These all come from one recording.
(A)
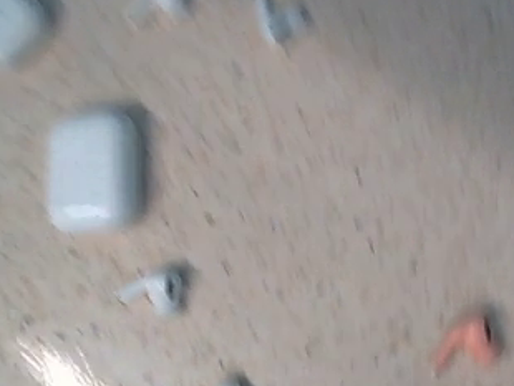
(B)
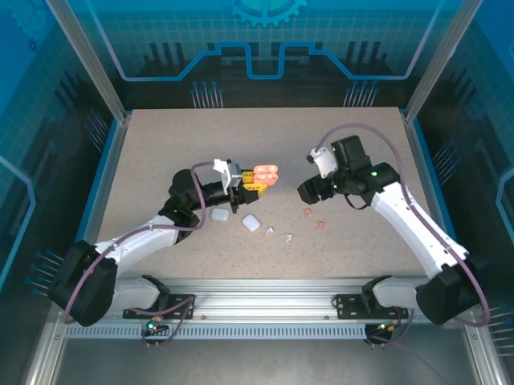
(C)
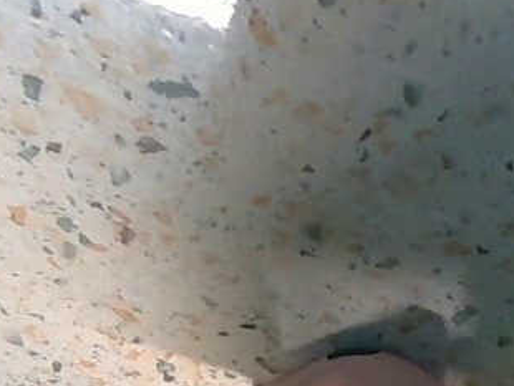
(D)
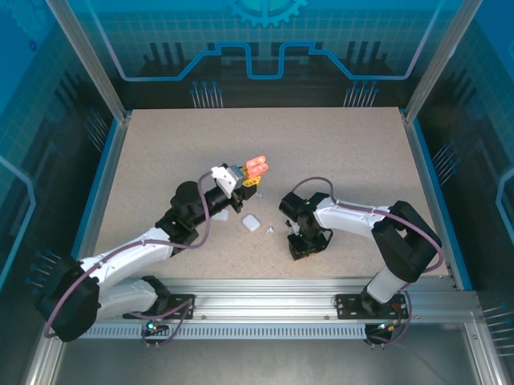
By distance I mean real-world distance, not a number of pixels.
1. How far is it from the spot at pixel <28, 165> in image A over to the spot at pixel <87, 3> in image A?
89 millimetres.
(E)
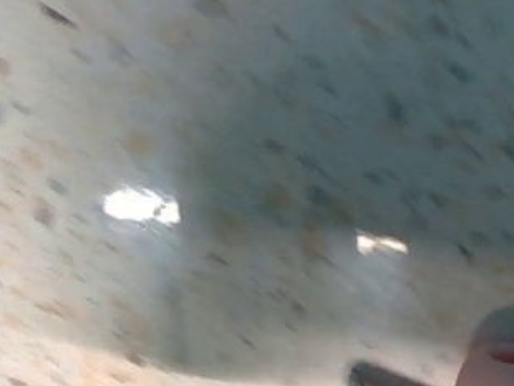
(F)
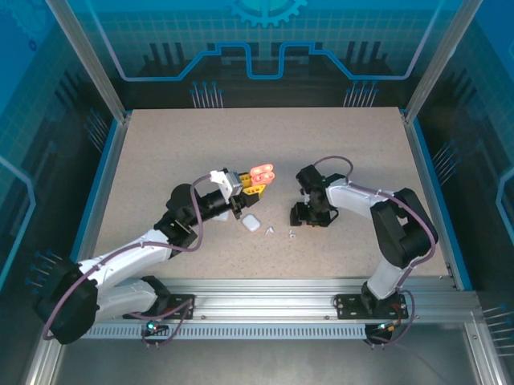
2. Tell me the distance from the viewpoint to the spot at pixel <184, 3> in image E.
81 millimetres.
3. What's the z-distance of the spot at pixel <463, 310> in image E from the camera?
85 millimetres.
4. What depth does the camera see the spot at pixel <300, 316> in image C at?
93 millimetres.
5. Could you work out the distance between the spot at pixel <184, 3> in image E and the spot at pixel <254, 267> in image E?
37 millimetres.
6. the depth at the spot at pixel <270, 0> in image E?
77 millimetres.
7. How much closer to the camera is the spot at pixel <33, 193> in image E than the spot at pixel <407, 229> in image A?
186 millimetres.
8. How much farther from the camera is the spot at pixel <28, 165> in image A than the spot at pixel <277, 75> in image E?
267 millimetres.
